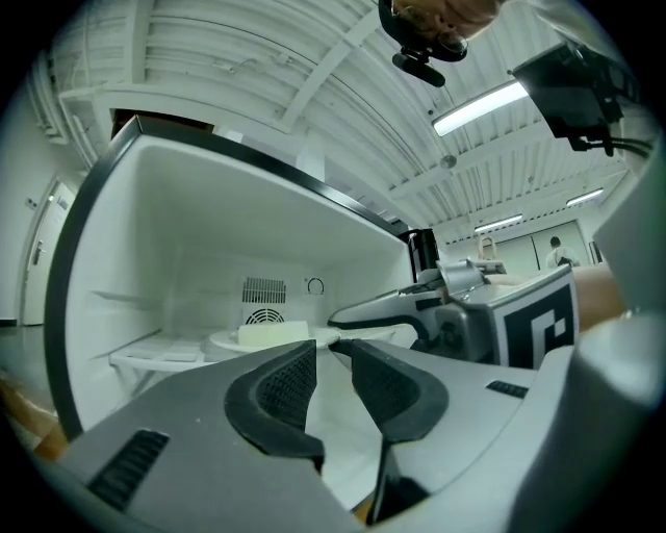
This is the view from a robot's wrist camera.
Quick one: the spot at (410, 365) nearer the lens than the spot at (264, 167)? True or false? true
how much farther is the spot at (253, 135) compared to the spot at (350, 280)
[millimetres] 1084
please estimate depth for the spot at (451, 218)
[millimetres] 3797
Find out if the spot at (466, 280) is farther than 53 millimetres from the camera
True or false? true
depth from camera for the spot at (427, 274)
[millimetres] 159
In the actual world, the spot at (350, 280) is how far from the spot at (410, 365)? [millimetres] 303
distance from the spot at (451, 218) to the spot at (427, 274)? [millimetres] 5097
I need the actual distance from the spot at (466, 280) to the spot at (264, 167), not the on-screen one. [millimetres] 231
